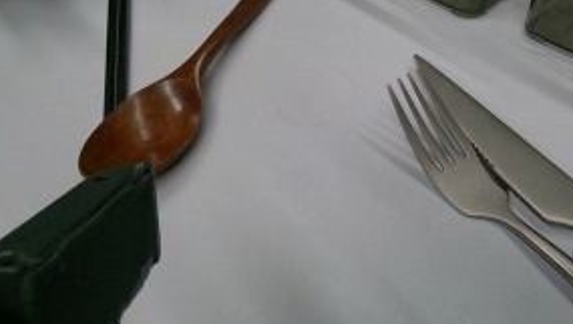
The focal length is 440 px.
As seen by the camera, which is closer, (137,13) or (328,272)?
(328,272)

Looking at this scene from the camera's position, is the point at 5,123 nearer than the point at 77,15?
Yes

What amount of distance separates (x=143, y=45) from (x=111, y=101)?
4.8 cm

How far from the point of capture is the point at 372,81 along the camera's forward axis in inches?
8.17

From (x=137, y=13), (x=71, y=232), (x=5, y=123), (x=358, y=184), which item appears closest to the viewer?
(x=71, y=232)

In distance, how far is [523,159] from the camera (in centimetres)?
16.7

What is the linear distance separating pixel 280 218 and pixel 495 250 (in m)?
0.08

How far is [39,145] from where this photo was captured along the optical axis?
22.2cm

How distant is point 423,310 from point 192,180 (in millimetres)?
106

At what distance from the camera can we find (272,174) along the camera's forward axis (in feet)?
0.61

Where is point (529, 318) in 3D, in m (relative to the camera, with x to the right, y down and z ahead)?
(0.077, 0.050, 0.134)

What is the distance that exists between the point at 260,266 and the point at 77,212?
0.10 m

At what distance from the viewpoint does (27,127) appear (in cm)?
23.2

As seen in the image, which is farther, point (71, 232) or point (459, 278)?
point (459, 278)

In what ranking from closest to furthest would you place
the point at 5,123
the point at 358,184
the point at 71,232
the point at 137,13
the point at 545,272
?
1. the point at 71,232
2. the point at 545,272
3. the point at 358,184
4. the point at 5,123
5. the point at 137,13

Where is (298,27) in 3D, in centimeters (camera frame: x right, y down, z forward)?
(0.7, -7.6, 24.4)

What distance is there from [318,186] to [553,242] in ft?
0.29

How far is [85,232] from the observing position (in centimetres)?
6.5

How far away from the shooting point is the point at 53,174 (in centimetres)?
20.8

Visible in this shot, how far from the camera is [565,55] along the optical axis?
19.8 centimetres

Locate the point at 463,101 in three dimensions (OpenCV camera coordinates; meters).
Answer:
(0.079, -0.027, 0.188)

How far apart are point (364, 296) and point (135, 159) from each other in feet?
0.37

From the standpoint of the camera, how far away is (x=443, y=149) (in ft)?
0.58
